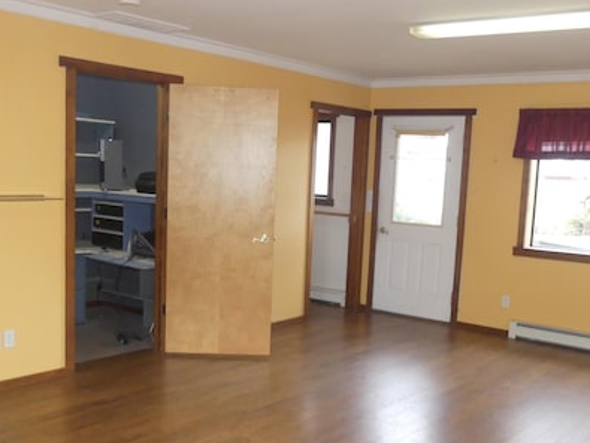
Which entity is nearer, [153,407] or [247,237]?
[153,407]

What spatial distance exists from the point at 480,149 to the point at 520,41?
188cm

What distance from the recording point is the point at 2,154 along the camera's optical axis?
14.1 feet

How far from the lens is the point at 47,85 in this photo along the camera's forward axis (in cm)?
450

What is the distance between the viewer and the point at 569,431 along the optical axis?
13.3 feet

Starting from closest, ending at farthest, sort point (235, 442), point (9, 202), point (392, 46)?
point (235, 442)
point (9, 202)
point (392, 46)

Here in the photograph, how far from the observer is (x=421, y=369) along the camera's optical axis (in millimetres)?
5281

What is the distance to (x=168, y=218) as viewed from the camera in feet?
17.3

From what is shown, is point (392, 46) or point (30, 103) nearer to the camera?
point (30, 103)

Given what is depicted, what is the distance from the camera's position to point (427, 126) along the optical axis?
22.8 feet

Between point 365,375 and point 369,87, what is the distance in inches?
131

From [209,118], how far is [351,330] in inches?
96.1

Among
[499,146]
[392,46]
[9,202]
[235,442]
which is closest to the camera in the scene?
[235,442]

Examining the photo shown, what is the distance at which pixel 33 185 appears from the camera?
4.49 metres

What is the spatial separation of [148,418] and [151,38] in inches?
106

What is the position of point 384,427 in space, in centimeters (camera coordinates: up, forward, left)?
(-120, 401, -52)

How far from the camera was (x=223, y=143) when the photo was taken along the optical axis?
5.30 metres

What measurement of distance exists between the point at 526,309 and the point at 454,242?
93cm

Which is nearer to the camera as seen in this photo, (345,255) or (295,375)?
(295,375)

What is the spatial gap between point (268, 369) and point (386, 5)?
2.62m

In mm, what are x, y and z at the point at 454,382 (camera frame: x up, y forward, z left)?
(-1152, 4958, -1141)

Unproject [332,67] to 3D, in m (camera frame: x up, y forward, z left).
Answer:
(1.40, 6.53, -0.34)

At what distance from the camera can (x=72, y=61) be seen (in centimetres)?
461
